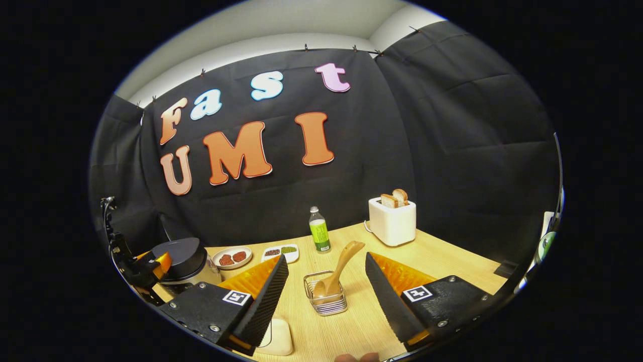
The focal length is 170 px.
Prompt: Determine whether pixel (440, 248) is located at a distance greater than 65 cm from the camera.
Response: no

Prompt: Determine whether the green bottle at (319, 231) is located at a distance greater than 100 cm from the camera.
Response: no

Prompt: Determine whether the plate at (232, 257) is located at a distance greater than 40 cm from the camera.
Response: yes

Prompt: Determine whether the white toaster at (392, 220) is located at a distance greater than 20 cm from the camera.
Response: yes

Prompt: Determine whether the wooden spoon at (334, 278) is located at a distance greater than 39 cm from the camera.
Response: no

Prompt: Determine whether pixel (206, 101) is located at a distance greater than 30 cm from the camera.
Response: yes

